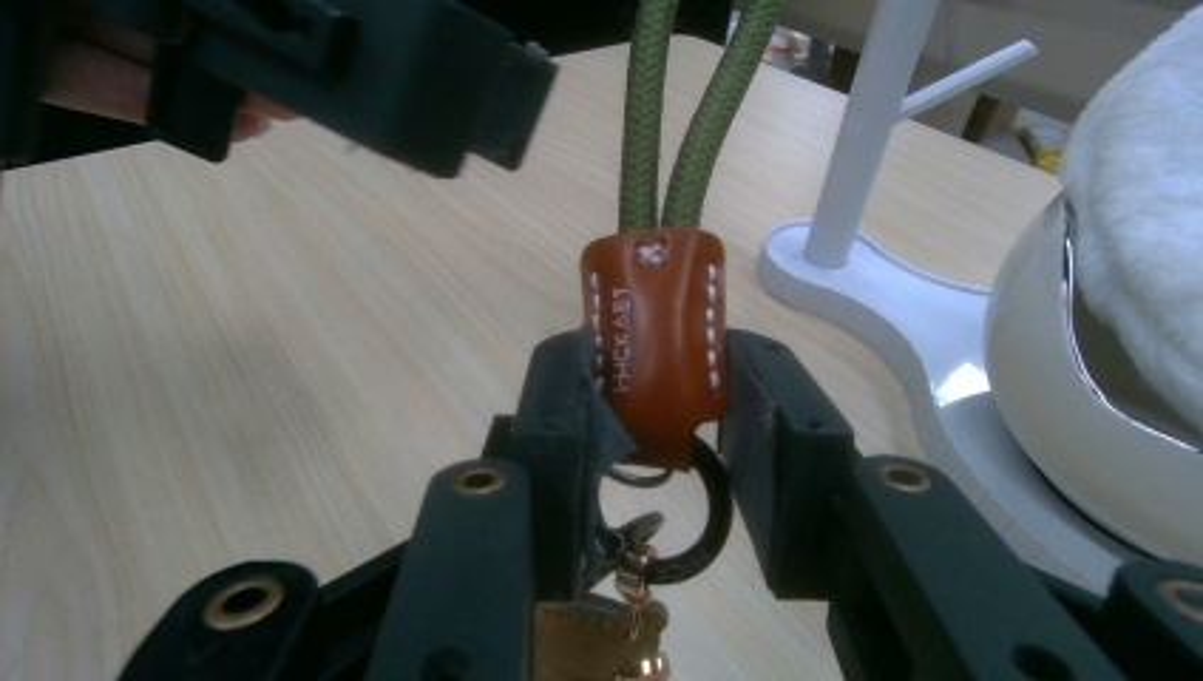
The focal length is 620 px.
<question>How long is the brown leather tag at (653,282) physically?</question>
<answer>around 35 millimetres</answer>
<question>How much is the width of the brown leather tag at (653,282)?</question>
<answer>20 millimetres wide.</answer>
